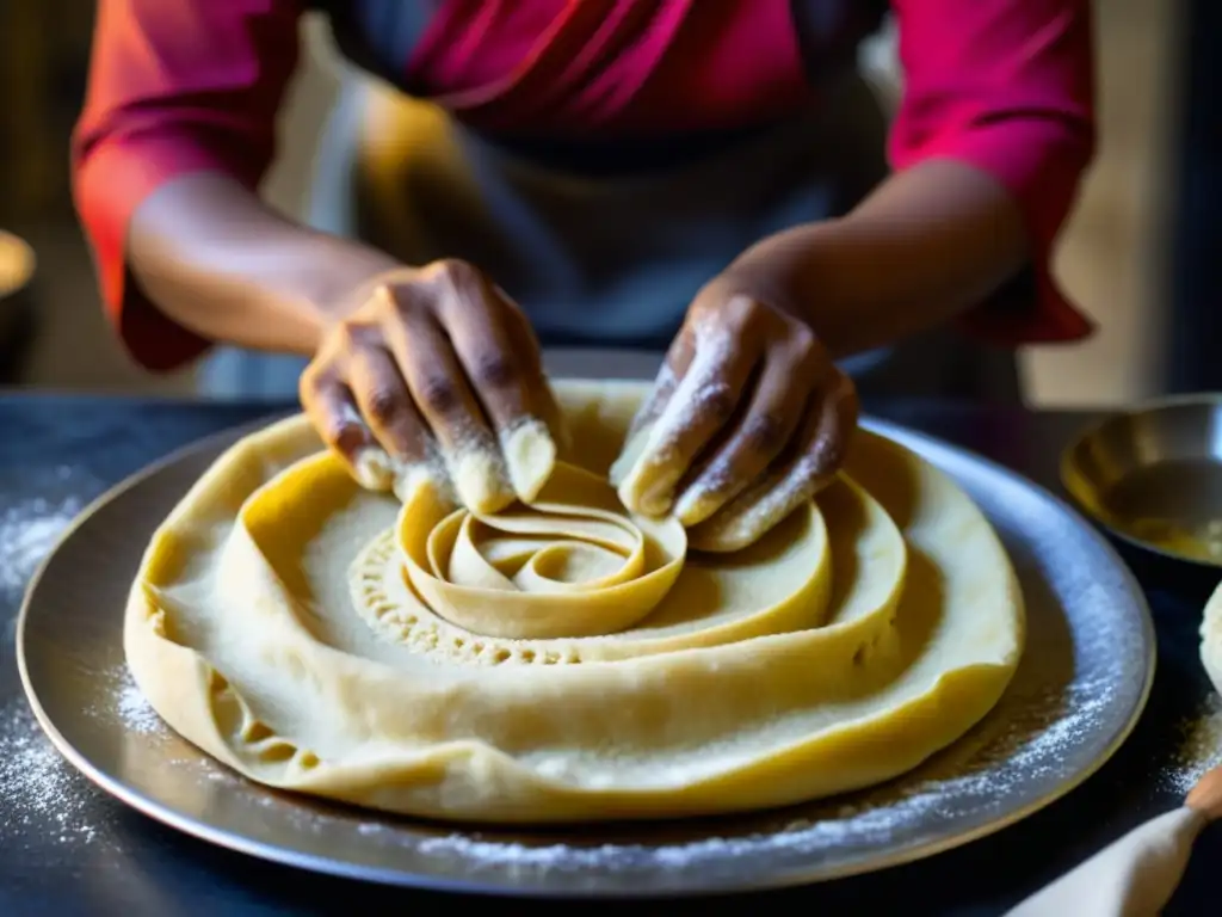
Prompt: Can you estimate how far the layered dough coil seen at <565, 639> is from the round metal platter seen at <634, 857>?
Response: Roughly 120mm in a straight line.

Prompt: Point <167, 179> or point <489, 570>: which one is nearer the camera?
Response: Point <489, 570> is closer to the camera.

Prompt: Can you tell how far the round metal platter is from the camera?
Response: About 726mm from the camera.

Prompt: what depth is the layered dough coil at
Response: About 823mm from the camera.

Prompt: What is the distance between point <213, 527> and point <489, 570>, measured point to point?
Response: About 131mm.

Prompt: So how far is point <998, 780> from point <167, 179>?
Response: 570mm or so.

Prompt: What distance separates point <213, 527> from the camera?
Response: Roughly 904mm.

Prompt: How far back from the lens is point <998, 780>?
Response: I'd say 768mm.

